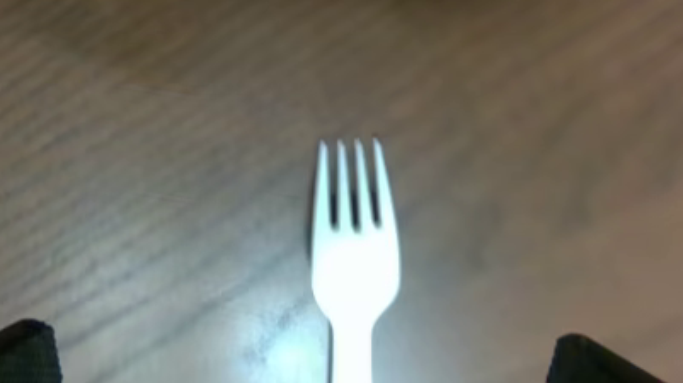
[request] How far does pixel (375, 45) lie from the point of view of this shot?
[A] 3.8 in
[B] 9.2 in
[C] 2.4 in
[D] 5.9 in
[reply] D
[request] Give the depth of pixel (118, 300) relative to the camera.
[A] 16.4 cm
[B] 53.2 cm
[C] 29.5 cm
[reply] A
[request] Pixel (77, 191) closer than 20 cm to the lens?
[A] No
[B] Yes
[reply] B
